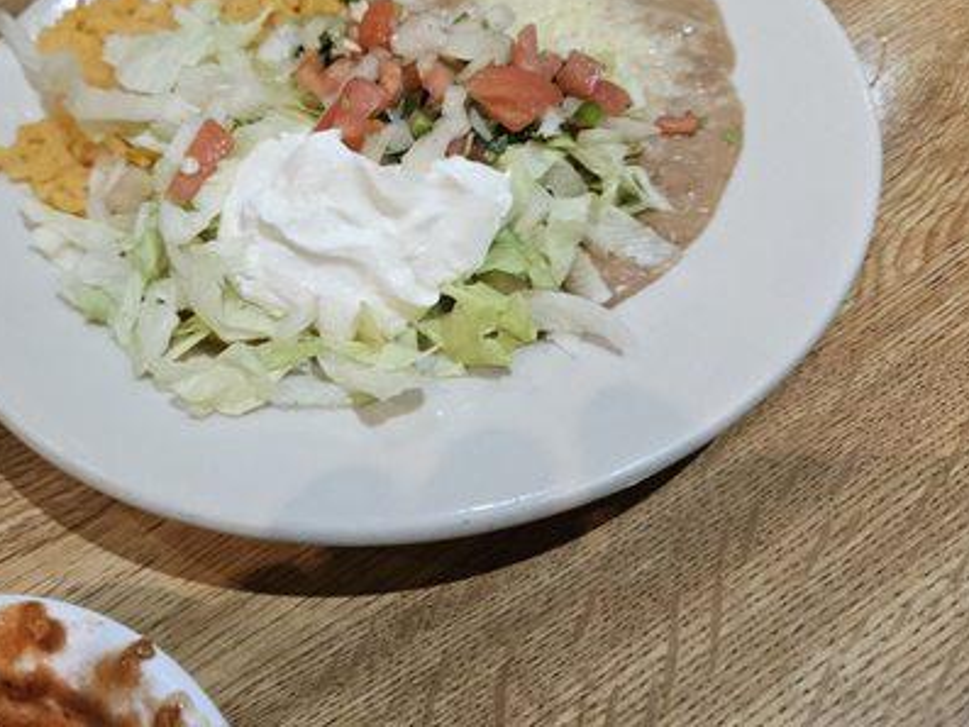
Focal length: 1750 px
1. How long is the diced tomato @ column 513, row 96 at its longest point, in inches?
Best guess, 1.0 in.
